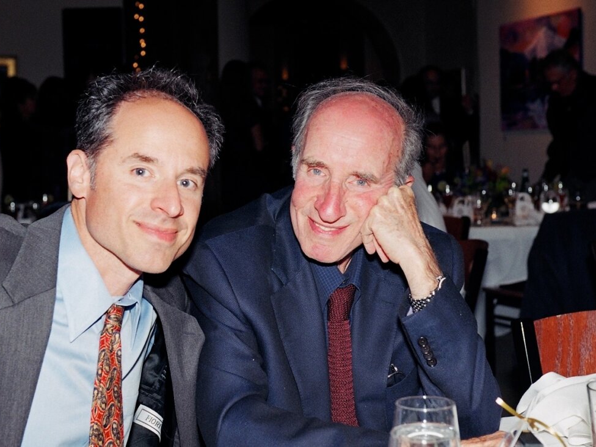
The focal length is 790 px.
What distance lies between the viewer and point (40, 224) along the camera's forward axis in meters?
1.63

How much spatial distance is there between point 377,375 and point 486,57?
8639 millimetres

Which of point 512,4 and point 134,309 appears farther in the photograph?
point 512,4

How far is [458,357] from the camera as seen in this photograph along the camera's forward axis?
1.62 meters

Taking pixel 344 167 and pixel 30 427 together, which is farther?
pixel 344 167

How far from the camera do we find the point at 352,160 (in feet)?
5.89

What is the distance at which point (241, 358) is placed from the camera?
164 cm

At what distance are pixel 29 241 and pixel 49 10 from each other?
27.8 feet

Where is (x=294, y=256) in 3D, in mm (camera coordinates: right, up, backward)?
(-9, -75, -1823)

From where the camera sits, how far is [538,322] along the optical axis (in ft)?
6.08

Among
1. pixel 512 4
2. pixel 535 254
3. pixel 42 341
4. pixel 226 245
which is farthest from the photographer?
pixel 512 4

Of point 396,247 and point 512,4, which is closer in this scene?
point 396,247

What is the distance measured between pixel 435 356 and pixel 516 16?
8215 millimetres

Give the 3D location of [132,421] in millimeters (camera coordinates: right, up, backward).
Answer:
(-361, -430, -1720)

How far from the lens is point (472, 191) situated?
5.55m

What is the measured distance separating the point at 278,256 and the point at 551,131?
5866 mm

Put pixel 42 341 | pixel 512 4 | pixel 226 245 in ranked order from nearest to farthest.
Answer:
pixel 42 341 → pixel 226 245 → pixel 512 4

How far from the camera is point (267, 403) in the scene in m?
1.56

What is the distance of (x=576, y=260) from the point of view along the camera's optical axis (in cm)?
406

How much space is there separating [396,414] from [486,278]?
3.77m

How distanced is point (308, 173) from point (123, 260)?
476mm

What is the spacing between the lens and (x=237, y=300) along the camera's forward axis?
1698 mm

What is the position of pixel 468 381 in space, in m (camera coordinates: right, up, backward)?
(0.35, -0.32, -1.62)
